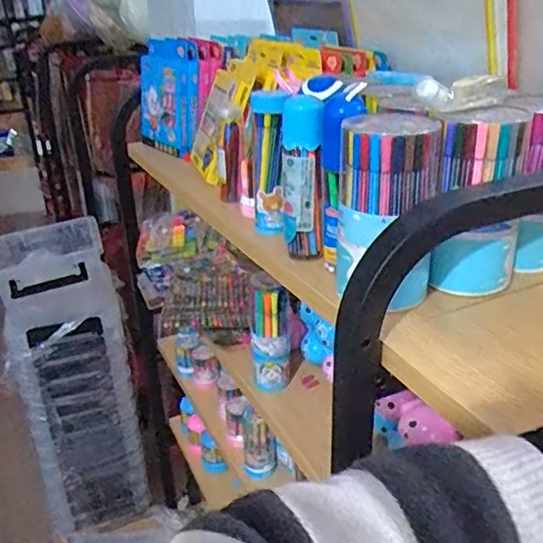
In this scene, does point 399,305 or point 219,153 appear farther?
point 219,153

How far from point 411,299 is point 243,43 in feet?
2.308

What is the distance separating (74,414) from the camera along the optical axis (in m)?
1.330

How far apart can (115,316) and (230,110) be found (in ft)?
1.986

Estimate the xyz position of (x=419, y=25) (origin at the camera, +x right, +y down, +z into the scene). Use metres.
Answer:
(0.210, -0.349, 0.820)

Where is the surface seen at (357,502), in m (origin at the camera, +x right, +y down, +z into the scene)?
(0.042, 0.114, 0.284)

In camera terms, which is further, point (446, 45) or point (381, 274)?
point (446, 45)

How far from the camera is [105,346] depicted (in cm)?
126.6

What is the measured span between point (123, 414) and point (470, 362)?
3.393 feet

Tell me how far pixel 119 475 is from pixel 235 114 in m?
0.999

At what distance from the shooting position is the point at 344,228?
0.545 metres

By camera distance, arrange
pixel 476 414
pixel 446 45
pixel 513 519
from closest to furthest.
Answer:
pixel 513 519, pixel 476 414, pixel 446 45

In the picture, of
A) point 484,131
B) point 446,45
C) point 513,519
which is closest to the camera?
point 513,519

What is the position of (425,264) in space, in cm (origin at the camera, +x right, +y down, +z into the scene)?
(14.9, -0.7, 55.8)

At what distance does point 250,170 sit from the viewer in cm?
76.2

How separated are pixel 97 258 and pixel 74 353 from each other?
0.699 feet

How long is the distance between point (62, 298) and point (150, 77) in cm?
47.6

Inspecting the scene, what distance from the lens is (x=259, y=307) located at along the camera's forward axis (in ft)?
2.551

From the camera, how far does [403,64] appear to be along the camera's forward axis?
86.3 cm

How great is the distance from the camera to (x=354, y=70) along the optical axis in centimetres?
83.4

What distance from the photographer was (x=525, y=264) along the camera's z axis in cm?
59.7

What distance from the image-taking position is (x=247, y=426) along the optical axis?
3.139ft

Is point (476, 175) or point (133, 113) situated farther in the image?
point (133, 113)
